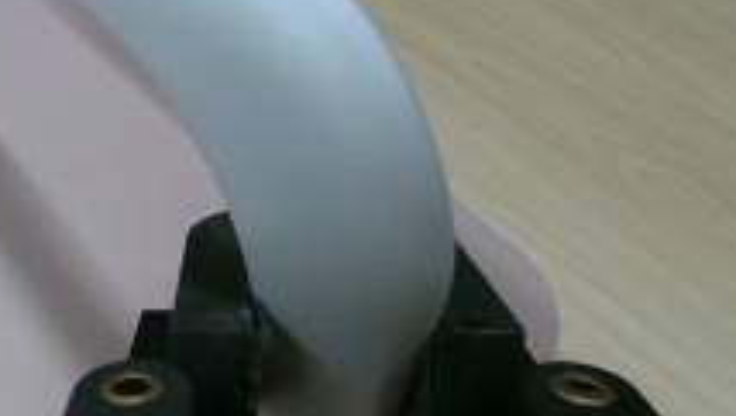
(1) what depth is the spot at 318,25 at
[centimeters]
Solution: Roughly 6.6 centimeters from the viewpoint.
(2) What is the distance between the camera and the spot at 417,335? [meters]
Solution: 0.079 meters or so.
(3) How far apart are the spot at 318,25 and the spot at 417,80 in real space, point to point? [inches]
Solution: Close to 13.1 inches.
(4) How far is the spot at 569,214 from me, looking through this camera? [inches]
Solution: It's roughly 13.8 inches from the lens.
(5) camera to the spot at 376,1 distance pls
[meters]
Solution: It's roughly 0.426 meters from the lens.
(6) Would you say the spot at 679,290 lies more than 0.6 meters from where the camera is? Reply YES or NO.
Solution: NO
